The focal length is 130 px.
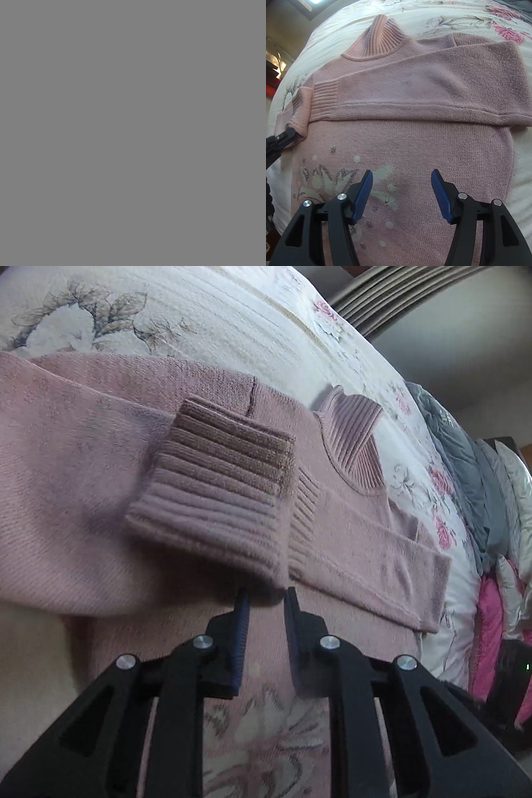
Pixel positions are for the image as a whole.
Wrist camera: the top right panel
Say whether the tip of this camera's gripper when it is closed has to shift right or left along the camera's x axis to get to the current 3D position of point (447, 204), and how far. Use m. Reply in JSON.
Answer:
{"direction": "right", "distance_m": 0.028}

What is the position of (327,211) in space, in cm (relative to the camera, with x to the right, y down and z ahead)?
(-4.9, 5.1, 6.1)

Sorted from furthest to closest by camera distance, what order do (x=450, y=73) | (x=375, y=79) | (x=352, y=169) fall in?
1. (x=375, y=79)
2. (x=352, y=169)
3. (x=450, y=73)

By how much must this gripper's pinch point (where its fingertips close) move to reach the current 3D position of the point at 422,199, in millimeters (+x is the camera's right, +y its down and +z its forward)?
(25, 43, 15)

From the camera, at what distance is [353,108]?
20.4cm

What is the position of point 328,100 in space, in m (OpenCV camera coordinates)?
(-0.145, -0.069, 0.222)

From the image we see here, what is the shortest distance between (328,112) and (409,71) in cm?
16.8

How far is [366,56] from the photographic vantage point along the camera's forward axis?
0.781 feet

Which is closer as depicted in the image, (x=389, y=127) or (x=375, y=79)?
(x=389, y=127)

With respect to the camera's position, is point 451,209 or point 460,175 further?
point 460,175

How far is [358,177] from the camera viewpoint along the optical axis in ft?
0.589

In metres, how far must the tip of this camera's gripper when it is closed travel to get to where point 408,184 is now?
0.038

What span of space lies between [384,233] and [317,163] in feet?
0.581

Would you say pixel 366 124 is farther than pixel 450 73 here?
Yes

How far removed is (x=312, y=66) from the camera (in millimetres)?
294

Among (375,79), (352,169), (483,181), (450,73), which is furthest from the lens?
(375,79)

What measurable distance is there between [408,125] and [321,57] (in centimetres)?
36.6

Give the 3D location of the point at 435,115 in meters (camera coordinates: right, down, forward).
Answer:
(0.048, -0.023, 0.158)

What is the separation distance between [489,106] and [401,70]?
0.153m

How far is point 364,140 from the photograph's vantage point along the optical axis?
18.9 cm

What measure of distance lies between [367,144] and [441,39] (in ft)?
0.771

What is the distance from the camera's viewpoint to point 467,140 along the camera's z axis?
0.141 meters

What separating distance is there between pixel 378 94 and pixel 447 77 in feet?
0.375

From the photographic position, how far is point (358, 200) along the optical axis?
7.4 cm

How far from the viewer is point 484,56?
13.8 cm

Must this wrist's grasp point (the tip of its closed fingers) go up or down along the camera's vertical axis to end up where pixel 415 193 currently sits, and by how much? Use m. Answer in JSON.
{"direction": "down", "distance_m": 0.036}

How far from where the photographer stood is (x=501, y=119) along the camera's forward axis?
0.407ft
